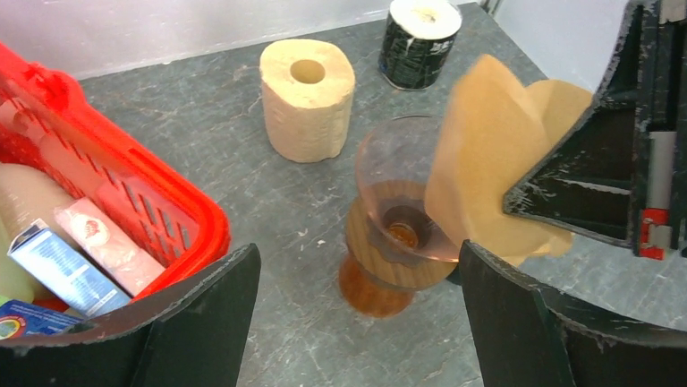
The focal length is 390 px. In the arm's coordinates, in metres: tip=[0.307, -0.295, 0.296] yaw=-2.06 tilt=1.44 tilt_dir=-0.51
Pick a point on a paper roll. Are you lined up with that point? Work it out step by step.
Paper roll: pixel (307, 70)
Spot straight below the gripper: (321, 372)
Offset right in the picture ≈ -0.040 m
Offset up in the picture ≈ 0.318 m
Picture right, in the arm's axes = (cos(yaw), sin(yaw)) = (cos(-2.06), sin(-2.06)) = (-0.470, -0.883)
Picture up, in the arm's axes = (-sin(yaw), cos(yaw)) = (0.883, -0.470)
Move = offset right × picture right + offset up × picture up = -0.040 × (-0.470, -0.883) + 0.318 × (0.883, -0.470) = (0.300, -0.114) m
Target = tip + move = (0.307, -0.295) + (0.300, -0.114) = (0.607, -0.409) m
Length of the move = √(0.300² + (-0.114)²) = 0.321 m
Lined up (within 0.02 m)? 0.321 ≥ 0.02, so no
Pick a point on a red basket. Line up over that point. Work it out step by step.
Red basket: pixel (36, 116)
Spot straight below the gripper: (321, 372)
Offset right in the picture ≈ -0.202 m
Offset up in the picture ≈ 0.117 m
Picture right, in the arm's axes = (cos(yaw), sin(yaw)) = (cos(-2.06), sin(-2.06)) = (-0.470, -0.883)
Picture up, in the arm's axes = (-sin(yaw), cos(yaw)) = (0.883, -0.470)
Move = offset right × picture right + offset up × picture up = -0.202 × (-0.470, -0.883) + 0.117 × (0.883, -0.470) = (0.198, 0.123) m
Target = tip + move = (0.307, -0.295) + (0.198, 0.123) = (0.505, -0.172) m
Length of the move = √(0.198² + 0.123²) = 0.233 m
Lined up already (within 0.02 m)? 0.233 ≥ 0.02, so no
